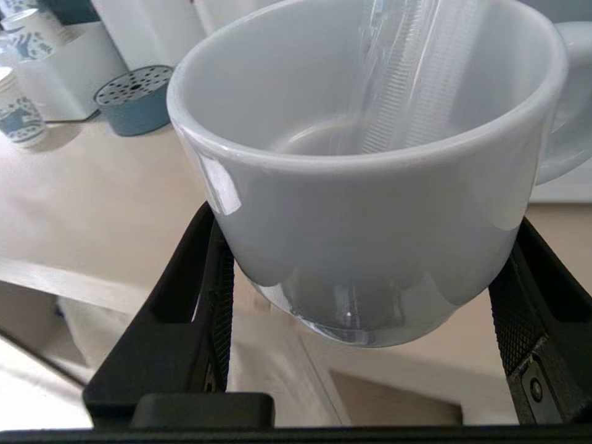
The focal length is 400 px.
- measured distance the cup near (361, 185) to the surface at (176, 34): 62 cm
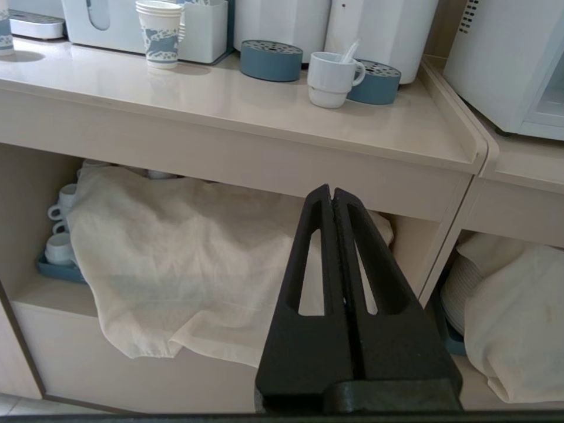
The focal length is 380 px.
- measured distance the surface at (49, 323) to the pale cloth near (181, 265): 33 cm
